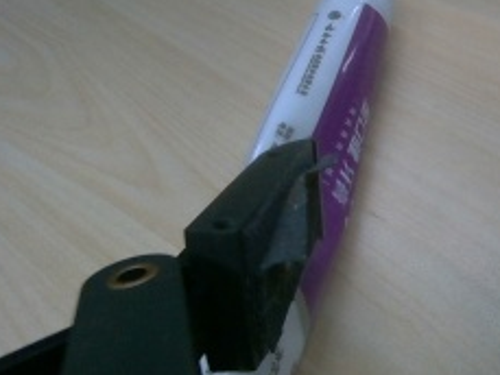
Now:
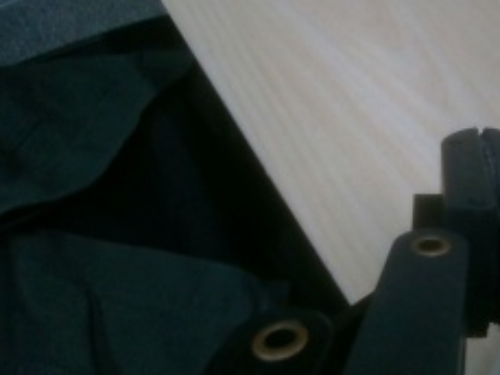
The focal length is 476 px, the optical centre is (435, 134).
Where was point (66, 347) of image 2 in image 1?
out of view
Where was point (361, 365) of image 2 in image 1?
on the gripper
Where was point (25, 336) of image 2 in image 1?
out of view
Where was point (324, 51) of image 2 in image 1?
[26, 168]
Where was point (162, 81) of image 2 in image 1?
out of view
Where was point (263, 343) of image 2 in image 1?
on the gripper
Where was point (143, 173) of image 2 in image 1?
out of view
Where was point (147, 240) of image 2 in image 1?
out of view
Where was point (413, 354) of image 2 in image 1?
on the gripper
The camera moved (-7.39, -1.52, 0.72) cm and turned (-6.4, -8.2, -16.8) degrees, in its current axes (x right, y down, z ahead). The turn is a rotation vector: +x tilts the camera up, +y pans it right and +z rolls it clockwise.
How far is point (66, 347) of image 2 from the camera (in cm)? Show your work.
In image 1: out of view, so can't triangulate
Depth: about 20.8 cm
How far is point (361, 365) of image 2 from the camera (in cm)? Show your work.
In image 1: it moves with the camera, so can't triangulate
Depth: about 4.8 cm
